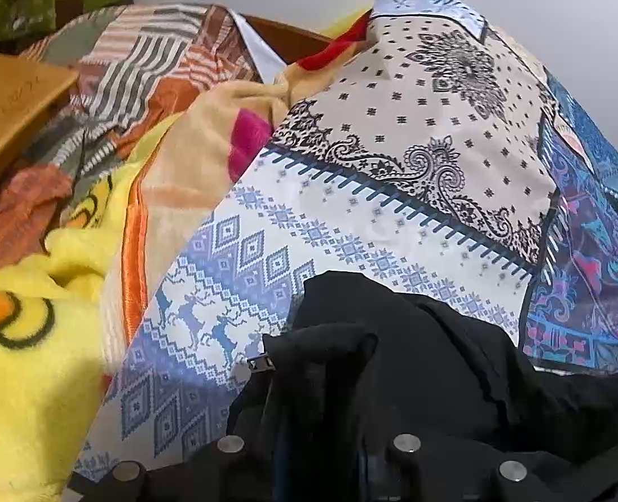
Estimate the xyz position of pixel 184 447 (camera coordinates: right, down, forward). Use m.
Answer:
(-0.056, 0.085, 0.128)

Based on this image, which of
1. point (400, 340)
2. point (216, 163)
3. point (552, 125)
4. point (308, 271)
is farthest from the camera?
point (552, 125)

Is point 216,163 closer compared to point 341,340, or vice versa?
point 341,340

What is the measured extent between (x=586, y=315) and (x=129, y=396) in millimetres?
315

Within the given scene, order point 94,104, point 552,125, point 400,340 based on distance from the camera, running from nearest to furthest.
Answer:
point 400,340 < point 552,125 < point 94,104

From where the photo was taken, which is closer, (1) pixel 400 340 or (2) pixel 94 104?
(1) pixel 400 340

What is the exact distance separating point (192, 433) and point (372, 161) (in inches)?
7.66

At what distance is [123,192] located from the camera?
213mm

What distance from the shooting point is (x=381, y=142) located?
0.23m

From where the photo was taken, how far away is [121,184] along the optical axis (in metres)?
0.22

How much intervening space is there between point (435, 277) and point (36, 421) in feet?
0.75

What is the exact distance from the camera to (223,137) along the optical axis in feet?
0.80

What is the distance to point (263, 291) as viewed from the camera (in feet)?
0.61

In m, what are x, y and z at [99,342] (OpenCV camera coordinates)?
(-0.087, 0.035, 0.120)

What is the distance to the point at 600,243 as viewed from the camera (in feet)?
0.79

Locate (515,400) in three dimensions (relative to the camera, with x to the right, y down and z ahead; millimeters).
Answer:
(120, 84, 162)

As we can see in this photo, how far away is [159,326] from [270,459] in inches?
3.81

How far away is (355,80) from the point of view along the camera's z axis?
248mm

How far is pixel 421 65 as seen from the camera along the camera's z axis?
23.5cm

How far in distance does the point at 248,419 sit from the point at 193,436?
6.9cm

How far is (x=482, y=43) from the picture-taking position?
0.27 meters

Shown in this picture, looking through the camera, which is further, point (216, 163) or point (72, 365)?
point (216, 163)

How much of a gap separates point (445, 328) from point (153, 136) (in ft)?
0.97
